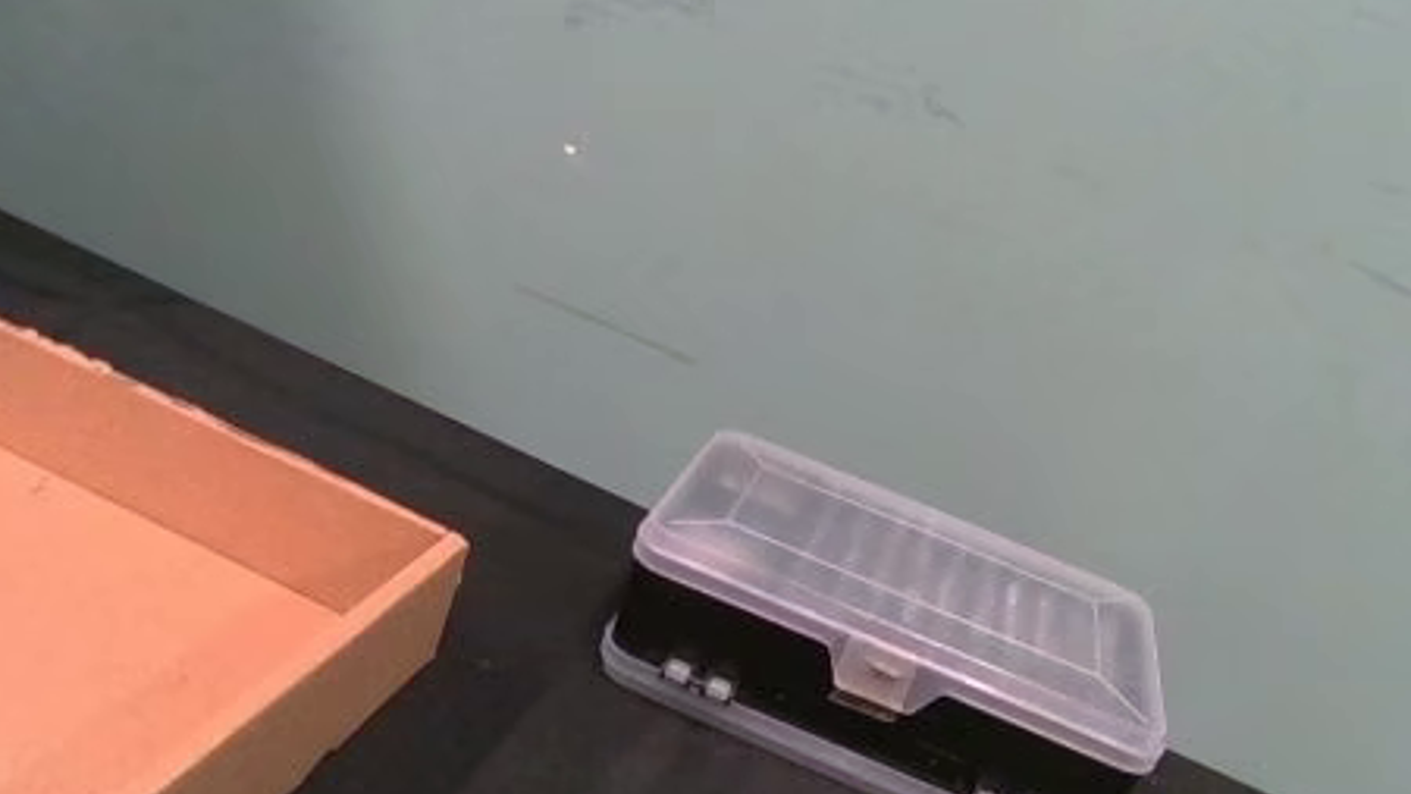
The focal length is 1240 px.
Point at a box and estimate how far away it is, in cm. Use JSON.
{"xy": [810, 610], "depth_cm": 33.3}
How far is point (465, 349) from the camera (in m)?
0.769
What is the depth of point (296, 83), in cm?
74.2
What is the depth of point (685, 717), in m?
0.353
